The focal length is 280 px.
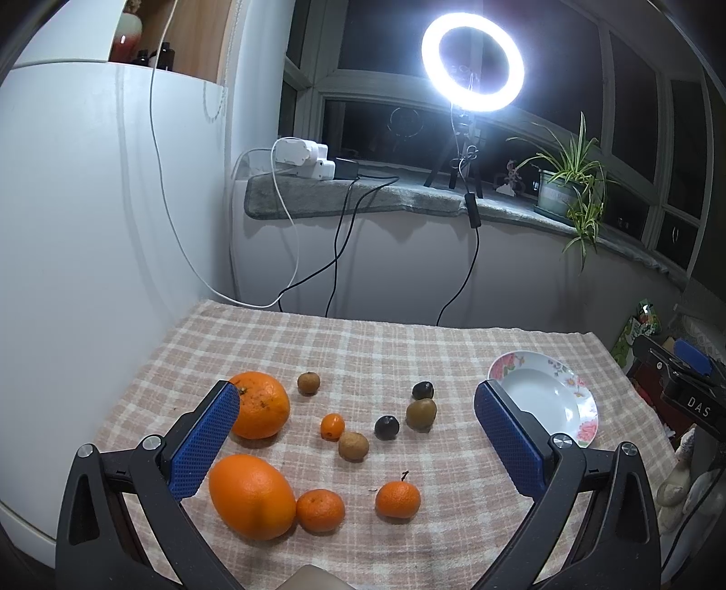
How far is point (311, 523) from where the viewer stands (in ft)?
0.525

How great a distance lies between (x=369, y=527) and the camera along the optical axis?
6.98 inches

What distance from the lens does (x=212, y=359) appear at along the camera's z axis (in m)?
0.330

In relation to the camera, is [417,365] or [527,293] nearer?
[417,365]

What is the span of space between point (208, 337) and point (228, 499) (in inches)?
10.73

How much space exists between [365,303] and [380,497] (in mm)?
454

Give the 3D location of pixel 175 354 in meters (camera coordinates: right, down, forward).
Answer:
(-0.251, 0.073, 0.321)

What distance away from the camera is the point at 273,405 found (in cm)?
23.8

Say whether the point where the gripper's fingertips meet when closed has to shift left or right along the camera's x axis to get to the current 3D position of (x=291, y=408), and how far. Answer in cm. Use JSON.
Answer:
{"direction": "left", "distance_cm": 7.4}

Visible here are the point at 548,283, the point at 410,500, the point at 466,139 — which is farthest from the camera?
the point at 548,283

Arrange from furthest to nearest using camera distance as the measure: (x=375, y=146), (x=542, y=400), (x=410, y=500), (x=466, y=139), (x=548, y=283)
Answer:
1. (x=375, y=146)
2. (x=548, y=283)
3. (x=466, y=139)
4. (x=542, y=400)
5. (x=410, y=500)

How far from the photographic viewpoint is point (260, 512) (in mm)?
142

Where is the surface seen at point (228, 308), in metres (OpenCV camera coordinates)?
(-0.214, 0.011, 0.428)

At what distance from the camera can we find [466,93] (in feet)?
1.505

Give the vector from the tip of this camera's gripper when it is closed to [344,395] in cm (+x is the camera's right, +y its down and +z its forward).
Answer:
(-1.5, 7.3, 18.2)

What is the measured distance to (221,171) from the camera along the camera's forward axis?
45.5cm

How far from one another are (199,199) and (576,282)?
2.816 feet

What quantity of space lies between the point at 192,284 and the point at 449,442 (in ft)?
1.491

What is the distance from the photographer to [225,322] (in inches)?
15.72

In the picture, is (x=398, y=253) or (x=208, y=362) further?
(x=398, y=253)

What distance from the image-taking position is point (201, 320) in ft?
1.292

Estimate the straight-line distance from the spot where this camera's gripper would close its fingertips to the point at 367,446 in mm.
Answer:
148

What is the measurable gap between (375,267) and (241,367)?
34.0cm

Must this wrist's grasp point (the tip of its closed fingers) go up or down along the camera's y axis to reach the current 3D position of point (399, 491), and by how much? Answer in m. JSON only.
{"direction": "down", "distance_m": 0.115}

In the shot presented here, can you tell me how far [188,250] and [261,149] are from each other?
0.938 feet

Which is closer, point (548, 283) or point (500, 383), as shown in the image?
point (500, 383)

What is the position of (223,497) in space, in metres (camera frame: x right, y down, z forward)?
(-0.094, 0.136, 0.143)
